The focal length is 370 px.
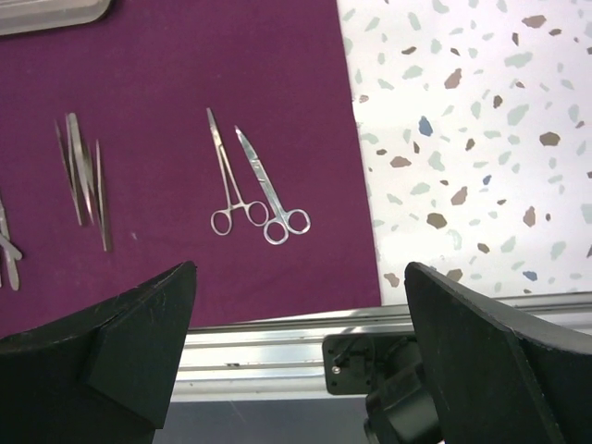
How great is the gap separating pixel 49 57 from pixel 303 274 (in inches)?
15.12

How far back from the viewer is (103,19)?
15.75 inches

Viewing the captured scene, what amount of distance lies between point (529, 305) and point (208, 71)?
43.1 centimetres

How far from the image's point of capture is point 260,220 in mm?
411

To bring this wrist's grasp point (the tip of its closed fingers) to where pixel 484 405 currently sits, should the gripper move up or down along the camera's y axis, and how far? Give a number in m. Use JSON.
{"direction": "down", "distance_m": 0.024}

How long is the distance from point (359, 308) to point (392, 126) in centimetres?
20.3

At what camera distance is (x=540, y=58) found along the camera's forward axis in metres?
0.35

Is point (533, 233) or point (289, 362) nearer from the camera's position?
point (533, 233)

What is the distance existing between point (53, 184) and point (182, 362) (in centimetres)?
26.8

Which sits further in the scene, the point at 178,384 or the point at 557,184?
the point at 178,384

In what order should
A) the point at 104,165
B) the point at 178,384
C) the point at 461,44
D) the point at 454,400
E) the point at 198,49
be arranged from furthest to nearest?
the point at 178,384 → the point at 104,165 → the point at 198,49 → the point at 461,44 → the point at 454,400

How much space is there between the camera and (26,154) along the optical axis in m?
0.43

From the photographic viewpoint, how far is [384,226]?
1.302 feet

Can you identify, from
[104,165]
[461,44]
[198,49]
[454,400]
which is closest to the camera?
[454,400]

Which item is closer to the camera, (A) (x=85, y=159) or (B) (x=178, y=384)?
(A) (x=85, y=159)

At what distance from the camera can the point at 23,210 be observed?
17.57 inches

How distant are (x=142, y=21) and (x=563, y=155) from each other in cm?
46.7

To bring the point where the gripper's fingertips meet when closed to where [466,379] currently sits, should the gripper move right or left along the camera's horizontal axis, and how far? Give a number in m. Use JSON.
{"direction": "right", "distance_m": 0.044}

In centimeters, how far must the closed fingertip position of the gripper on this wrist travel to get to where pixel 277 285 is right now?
27.5

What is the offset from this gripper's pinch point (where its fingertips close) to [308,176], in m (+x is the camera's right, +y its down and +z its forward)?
(0.007, -0.074, 0.248)

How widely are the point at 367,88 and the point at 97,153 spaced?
31.7cm

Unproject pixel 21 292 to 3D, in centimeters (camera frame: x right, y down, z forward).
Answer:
(-36.4, 8.4, 46.4)

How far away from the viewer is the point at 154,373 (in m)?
0.11

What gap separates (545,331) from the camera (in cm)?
7.7

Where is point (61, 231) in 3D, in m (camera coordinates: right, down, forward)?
(-0.298, 0.005, 0.444)

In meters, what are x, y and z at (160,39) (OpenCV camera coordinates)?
(-0.157, -0.207, 0.396)

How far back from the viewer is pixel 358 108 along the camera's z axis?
0.38 metres
